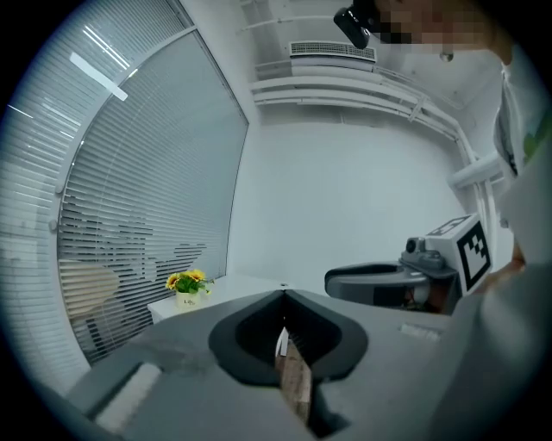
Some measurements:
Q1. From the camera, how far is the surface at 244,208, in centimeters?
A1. I'd estimate 114.3cm.

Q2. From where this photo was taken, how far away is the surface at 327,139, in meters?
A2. Approximately 1.199m.

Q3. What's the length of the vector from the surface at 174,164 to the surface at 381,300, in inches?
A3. Approximately 34.6in.

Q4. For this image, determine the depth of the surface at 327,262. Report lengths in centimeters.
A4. Estimated at 101.3cm.

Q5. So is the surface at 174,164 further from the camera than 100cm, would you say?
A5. no

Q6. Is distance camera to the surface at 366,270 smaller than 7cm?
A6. no

